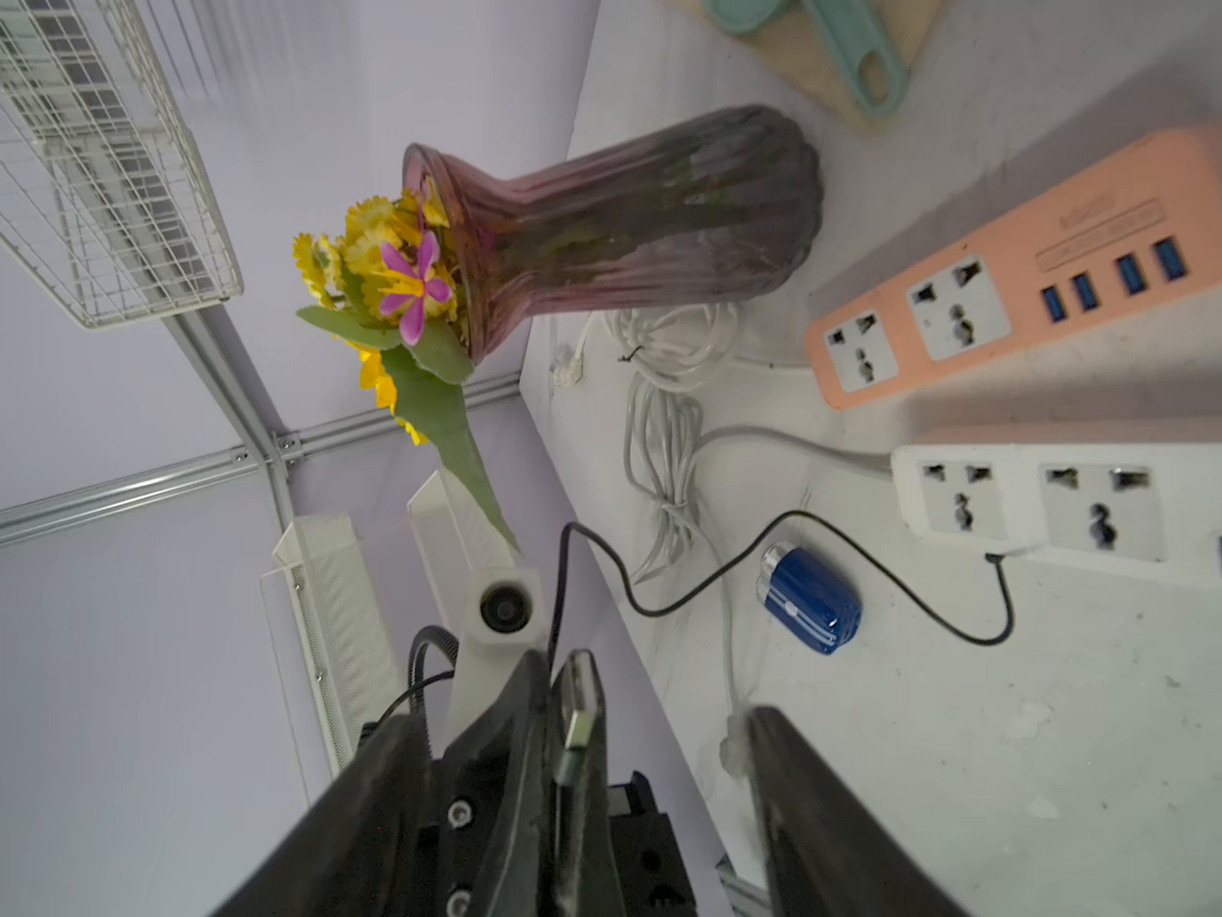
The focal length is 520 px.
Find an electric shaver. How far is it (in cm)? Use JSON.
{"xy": [807, 599], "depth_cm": 36.1}
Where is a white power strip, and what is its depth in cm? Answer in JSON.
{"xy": [1098, 511], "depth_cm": 20.3}
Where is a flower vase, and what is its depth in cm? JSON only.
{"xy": [631, 220], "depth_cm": 26.8}
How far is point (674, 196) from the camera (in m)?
0.276
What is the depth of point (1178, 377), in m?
0.193
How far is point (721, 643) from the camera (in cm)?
53.5
